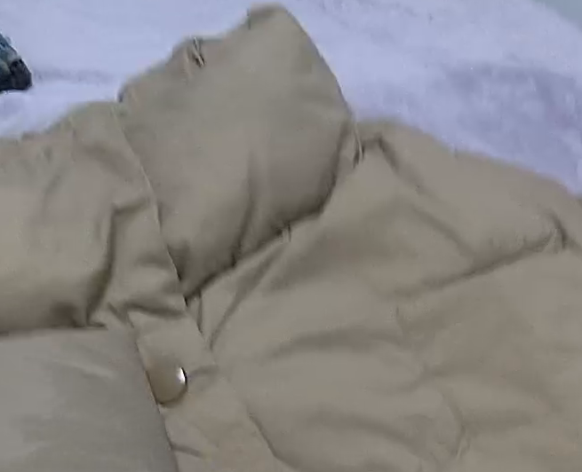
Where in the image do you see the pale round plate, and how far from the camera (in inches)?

not in frame

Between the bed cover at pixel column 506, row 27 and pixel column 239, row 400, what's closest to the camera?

pixel column 239, row 400

